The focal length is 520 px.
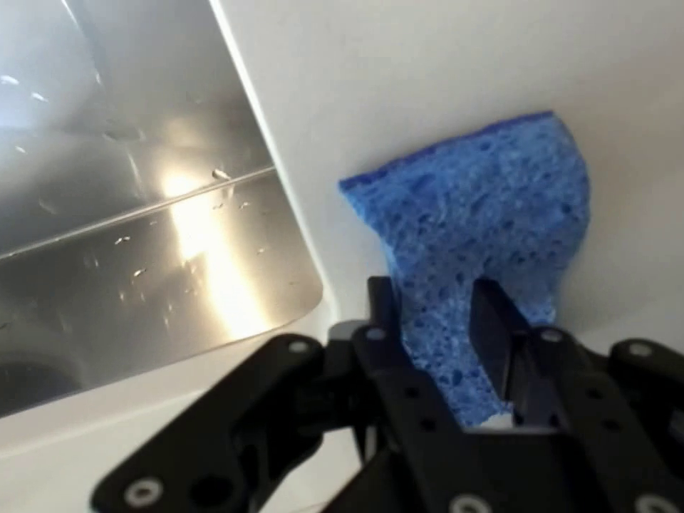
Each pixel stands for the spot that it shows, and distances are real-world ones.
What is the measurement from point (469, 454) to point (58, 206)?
0.315 meters

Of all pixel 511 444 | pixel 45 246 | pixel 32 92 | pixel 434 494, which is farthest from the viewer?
pixel 45 246

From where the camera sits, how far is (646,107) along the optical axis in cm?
15.4

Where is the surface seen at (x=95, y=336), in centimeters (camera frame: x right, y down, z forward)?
(-17.9, 5.8, 37.8)

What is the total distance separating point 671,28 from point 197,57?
0.225 meters

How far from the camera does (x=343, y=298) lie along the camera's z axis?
174 millimetres

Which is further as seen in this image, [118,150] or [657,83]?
[118,150]

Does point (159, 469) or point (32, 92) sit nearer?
point (159, 469)

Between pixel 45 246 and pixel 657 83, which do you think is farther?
pixel 45 246

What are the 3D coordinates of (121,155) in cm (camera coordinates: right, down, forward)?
(-13.0, -6.0, 30.8)

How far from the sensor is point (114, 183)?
1.039 feet

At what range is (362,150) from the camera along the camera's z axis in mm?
149

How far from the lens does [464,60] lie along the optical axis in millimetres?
138

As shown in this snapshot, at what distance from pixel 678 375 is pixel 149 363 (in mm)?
366

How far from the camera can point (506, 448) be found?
92mm

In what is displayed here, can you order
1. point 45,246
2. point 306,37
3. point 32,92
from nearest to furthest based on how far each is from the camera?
point 306,37 < point 32,92 < point 45,246

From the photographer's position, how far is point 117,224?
331 millimetres

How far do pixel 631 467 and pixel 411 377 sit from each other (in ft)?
0.129

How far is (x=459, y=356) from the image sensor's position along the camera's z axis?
174 millimetres

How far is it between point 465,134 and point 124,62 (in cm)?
21.1

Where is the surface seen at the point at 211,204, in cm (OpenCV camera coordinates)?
(-8.3, -3.3, 33.3)

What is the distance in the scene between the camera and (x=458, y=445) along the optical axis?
0.082m
